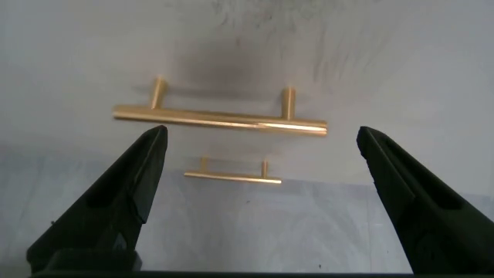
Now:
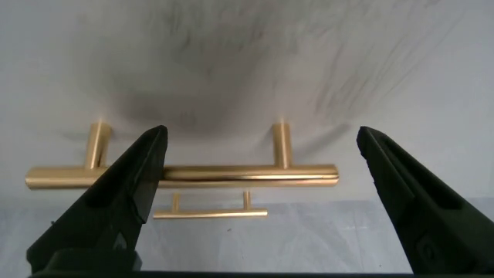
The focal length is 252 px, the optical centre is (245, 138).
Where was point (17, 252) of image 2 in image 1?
[73, 199]
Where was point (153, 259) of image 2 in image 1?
[180, 220]
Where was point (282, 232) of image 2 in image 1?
[296, 209]
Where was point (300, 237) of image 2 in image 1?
[313, 216]
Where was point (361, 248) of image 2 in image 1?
[371, 233]
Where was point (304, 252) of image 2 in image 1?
[315, 230]
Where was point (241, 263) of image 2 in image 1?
[256, 232]
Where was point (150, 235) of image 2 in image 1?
[179, 198]
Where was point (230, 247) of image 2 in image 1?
[247, 217]
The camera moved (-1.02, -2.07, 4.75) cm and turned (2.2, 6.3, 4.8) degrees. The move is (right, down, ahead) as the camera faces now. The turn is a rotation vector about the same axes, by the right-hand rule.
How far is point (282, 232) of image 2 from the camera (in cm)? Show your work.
In image 1: (296, 209)
Lens distortion: small
With the camera's turn undone = (296, 209) rotated by (-2.2, -6.3, -4.8) degrees = (274, 215)
Shift in y = 215 - 232 = -17 px
Pixels from centre = 215 - 138 = 77 px
Depth = (focal length * move down - pixels from centre * move ahead) / shift = (252 * (-2.07) - 77 * 4.75) / (-17) = (-521.64 - 365.75) / (-17) = -887.39 / (-17) = 52.2 cm
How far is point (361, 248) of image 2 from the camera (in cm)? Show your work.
In image 1: (371, 233)
Lens distortion: small
With the camera's turn undone = (371, 233) rotated by (-2.2, -6.3, -4.8) degrees = (347, 230)
Shift in y = 230 - 248 = -18 px
Pixels from centre = 230 - 138 = 92 px
Depth = (focal length * move down - pixels from centre * move ahead) / shift = (252 * (-2.07) - 92 * 4.75) / (-18) = (-521.64 - 437) / (-18) = -958.64 / (-18) = 53.3 cm
